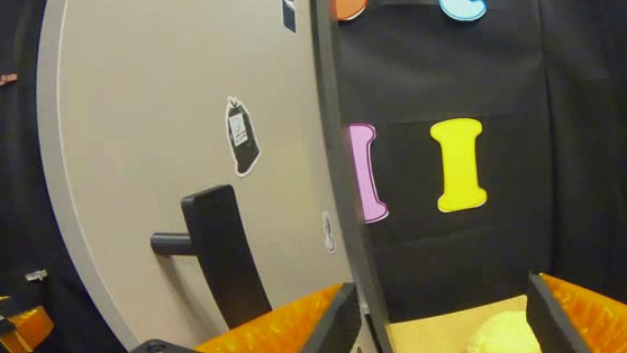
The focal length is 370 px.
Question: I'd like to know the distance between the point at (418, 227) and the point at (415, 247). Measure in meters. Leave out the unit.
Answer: 0.078

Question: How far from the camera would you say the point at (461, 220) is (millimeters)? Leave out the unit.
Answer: 1086

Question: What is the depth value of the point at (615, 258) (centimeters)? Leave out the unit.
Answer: 75.3

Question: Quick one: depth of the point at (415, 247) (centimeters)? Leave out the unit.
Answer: 110.2

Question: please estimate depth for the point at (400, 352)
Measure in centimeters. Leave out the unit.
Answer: 79.9

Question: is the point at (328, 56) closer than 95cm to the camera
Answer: yes

